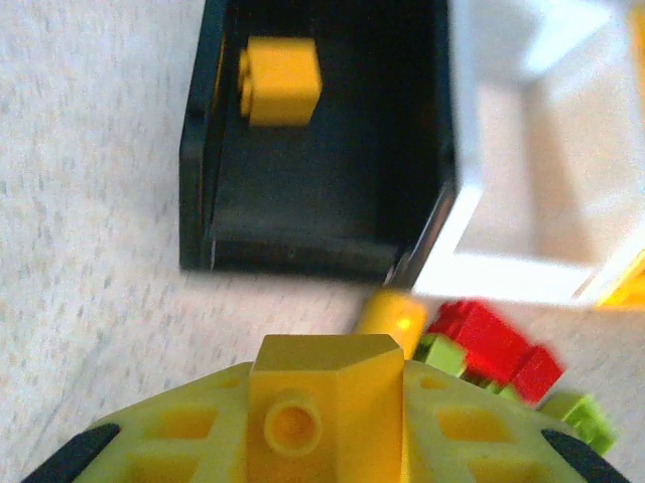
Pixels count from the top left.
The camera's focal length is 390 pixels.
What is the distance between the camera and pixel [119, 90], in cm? About 23.0 cm.
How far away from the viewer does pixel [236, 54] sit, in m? About 0.233 m.
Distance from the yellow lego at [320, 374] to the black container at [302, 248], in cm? About 12.4 cm.
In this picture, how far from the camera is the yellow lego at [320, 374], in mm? About 68 mm.
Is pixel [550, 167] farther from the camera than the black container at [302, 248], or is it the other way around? Pixel [550, 167].
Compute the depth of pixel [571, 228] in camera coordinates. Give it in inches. About 9.7 in.
